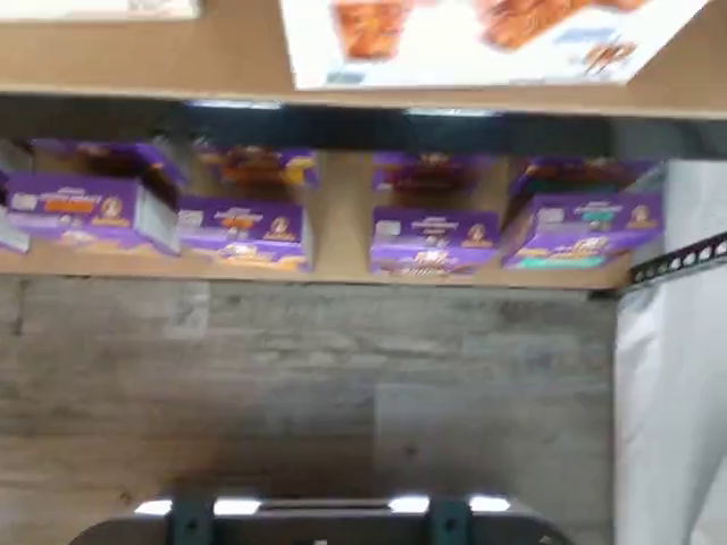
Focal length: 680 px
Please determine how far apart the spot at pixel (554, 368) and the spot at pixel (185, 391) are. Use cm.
54 cm.
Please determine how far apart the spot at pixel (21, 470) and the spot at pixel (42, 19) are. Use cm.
86 cm.
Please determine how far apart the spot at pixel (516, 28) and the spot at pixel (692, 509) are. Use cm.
87 cm.
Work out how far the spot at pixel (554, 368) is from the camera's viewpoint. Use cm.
100 cm.
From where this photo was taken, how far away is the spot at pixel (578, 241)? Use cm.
78 cm.
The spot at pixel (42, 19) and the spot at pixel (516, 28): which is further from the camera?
The spot at pixel (42, 19).
